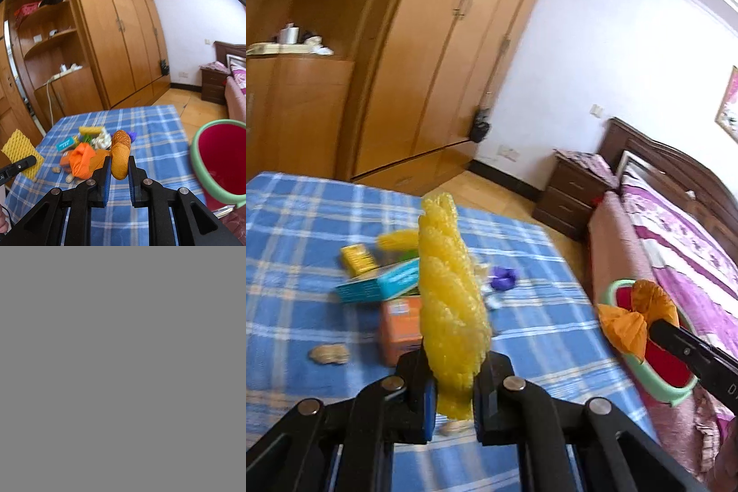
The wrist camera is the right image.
How far off is the nightstand at pixel 574,195 from whoever took this picture in millimeters? 1939 mm
I want the depth gap: how far behind the orange box at pixel 400,326 is the blue plaid table at pixel 258,240 in millimeters? 46 mm
Where along the depth axis is the purple wrapper at pixel 504,279, counting from the camera in millimeters? 354 mm
the depth at the spot at pixel 351,147 in millimeters? 793 mm
